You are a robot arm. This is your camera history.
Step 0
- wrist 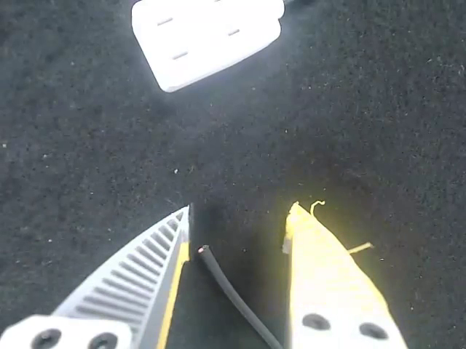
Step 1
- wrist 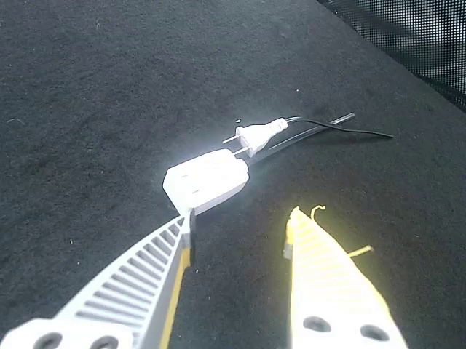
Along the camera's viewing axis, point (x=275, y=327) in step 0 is 15.4 cm out.
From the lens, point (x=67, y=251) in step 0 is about 13.3 cm away.
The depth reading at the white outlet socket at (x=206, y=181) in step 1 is 20.7 cm.
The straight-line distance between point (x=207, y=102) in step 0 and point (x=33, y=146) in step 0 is 7.0 cm.
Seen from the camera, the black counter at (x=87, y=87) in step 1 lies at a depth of 24.8 cm.
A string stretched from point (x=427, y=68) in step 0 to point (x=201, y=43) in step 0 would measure 11.5 cm.
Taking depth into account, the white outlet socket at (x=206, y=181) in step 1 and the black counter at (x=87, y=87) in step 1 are 12.1 cm apart.
